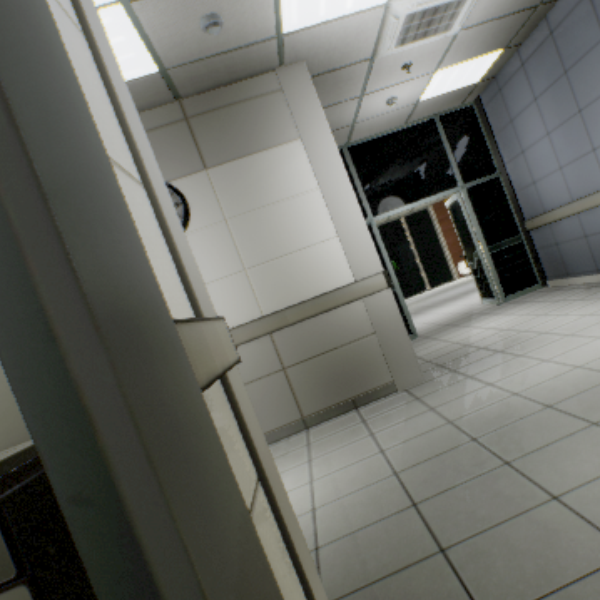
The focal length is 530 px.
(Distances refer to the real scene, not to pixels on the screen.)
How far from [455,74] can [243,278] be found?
4.23 m

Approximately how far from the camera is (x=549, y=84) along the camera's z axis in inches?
250

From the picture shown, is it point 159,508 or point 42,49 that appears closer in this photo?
point 159,508

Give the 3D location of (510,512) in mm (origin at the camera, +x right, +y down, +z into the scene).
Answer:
(859, 862, 2061)

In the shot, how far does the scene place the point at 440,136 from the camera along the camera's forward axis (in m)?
8.51

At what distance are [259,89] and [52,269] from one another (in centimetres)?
490

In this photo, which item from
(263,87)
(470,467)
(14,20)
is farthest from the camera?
(263,87)

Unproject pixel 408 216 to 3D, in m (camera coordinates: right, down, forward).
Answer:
(4.61, -3.46, 21.78)

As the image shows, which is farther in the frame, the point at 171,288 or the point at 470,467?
the point at 470,467

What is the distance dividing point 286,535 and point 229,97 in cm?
439

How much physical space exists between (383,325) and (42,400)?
4.27 m

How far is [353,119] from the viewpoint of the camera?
7.44m

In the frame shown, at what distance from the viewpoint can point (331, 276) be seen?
16.9ft

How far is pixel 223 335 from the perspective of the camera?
6.10 ft

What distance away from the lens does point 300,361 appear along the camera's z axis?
5.13 metres

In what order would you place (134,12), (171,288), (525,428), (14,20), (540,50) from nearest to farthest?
(14,20)
(171,288)
(525,428)
(134,12)
(540,50)

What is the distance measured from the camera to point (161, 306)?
3.40 feet

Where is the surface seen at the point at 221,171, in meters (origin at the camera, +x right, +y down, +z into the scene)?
(-0.69, -1.20, 5.17)

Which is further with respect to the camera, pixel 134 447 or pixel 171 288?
pixel 171 288

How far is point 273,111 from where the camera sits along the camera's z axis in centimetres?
518

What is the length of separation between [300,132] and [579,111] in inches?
136

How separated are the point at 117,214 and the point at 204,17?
3.56 meters

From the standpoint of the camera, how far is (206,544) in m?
0.76
